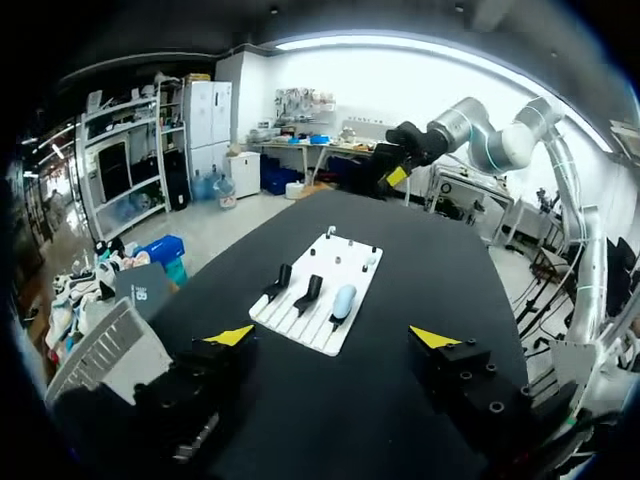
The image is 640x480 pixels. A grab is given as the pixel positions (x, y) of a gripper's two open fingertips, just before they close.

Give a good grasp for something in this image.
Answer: [[294, 296], [325, 306]]

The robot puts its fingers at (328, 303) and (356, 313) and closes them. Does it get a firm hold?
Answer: Yes

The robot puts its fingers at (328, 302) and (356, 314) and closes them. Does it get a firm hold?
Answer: Yes

